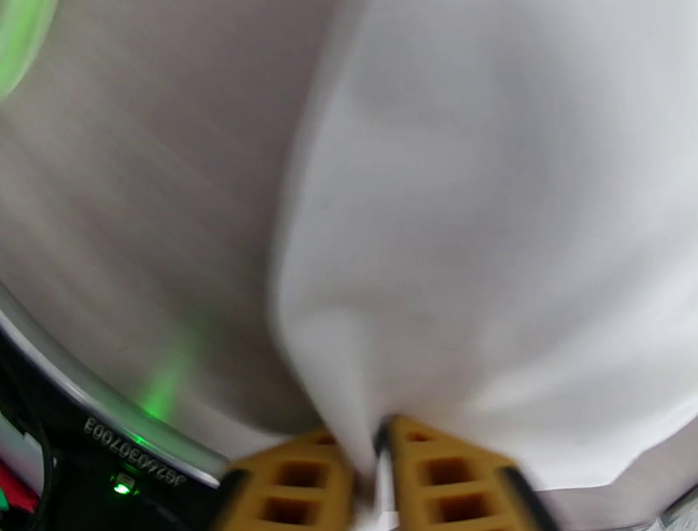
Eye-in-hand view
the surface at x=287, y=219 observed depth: 0.065 metres
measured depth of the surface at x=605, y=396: 0.094 metres
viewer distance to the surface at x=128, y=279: 0.067 metres
